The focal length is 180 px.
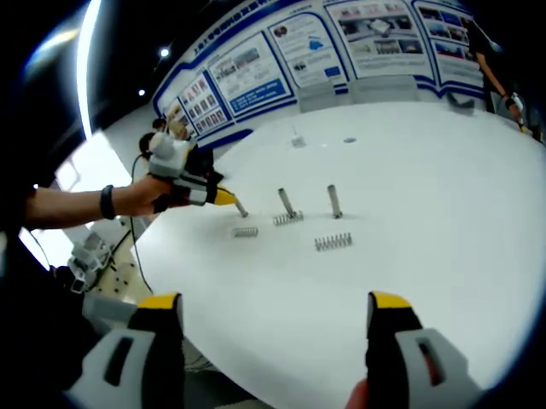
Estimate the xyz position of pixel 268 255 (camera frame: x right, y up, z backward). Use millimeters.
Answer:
(-12, -69, -274)

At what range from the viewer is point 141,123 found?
121.25 inches

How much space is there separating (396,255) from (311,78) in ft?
7.351

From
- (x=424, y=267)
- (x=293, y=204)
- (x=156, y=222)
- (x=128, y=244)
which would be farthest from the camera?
(x=128, y=244)

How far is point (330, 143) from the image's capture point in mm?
498

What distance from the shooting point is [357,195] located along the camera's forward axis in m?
0.293

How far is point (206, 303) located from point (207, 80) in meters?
3.224

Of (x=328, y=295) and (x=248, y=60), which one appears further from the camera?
(x=248, y=60)

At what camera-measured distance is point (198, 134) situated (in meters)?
3.282

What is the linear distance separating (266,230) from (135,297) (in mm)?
2251

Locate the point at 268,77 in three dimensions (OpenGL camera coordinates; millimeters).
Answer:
(-101, 1768, -1892)

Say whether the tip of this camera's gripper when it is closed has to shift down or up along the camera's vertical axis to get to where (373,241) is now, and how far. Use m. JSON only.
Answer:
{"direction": "up", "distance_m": 0.021}

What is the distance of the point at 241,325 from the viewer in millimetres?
194

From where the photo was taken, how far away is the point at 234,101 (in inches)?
94.29

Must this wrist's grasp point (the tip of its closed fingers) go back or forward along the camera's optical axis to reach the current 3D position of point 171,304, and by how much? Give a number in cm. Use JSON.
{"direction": "back", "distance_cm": 4.4}

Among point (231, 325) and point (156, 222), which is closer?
point (231, 325)

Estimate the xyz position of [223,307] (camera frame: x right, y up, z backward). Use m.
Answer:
(-0.075, -0.139, -0.225)

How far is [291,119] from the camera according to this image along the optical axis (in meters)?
0.979

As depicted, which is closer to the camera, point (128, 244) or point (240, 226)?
point (240, 226)

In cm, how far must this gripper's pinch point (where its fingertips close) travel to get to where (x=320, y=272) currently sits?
10.6

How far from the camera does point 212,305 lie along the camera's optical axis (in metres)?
0.234

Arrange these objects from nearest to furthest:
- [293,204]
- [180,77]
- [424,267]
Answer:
[424,267], [293,204], [180,77]

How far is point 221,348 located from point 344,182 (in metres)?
0.351

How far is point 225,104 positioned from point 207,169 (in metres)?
2.558

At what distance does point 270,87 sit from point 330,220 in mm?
2413

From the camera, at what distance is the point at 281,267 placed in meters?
0.246

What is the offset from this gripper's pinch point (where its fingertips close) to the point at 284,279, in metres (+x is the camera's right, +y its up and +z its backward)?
(0.007, -0.030, -0.102)
